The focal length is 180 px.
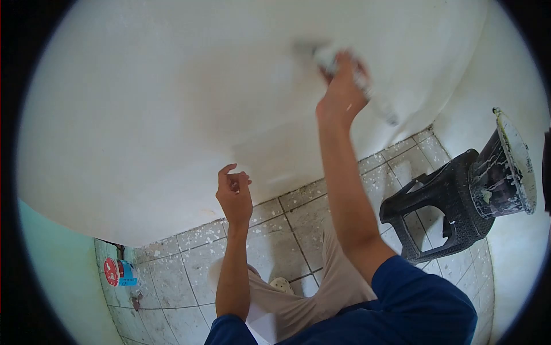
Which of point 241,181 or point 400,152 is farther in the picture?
point 400,152

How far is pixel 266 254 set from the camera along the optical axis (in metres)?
0.726

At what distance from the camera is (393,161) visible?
86.7cm

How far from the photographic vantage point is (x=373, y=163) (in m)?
0.881

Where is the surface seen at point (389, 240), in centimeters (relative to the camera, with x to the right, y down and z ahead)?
(48.9, 33.1, 69.5)

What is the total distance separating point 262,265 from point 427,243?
2.770ft

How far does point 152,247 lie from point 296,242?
0.856 meters

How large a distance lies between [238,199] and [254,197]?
45.7cm

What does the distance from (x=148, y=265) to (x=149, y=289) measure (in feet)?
0.534

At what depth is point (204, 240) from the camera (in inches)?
30.36

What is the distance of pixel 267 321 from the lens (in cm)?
29.9

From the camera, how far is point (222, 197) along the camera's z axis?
0.337 m

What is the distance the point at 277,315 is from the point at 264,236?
1.521ft

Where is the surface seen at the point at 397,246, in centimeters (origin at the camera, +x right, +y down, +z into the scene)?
(52.6, 36.3, 67.3)

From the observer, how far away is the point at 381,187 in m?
0.817

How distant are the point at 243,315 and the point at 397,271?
0.325 metres

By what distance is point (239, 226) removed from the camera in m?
0.337

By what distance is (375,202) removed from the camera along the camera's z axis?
2.593 feet

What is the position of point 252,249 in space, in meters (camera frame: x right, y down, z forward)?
(-0.163, 0.360, 0.740)
